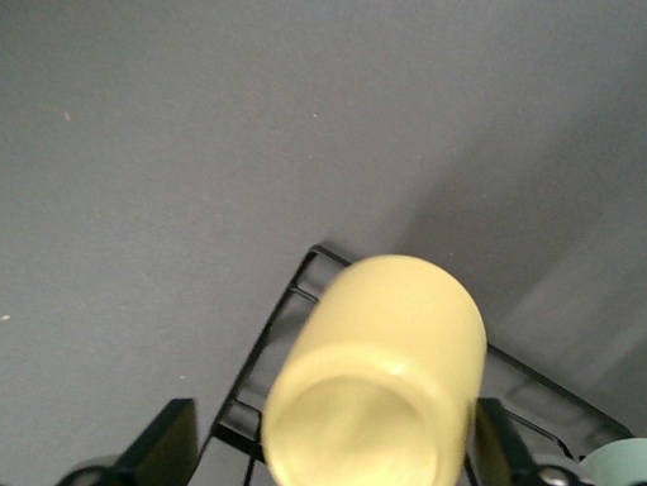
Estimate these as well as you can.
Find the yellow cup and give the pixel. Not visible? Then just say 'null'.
<374, 409>
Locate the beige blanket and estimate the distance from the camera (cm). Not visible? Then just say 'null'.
null
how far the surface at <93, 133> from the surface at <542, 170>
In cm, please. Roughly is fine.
25 cm
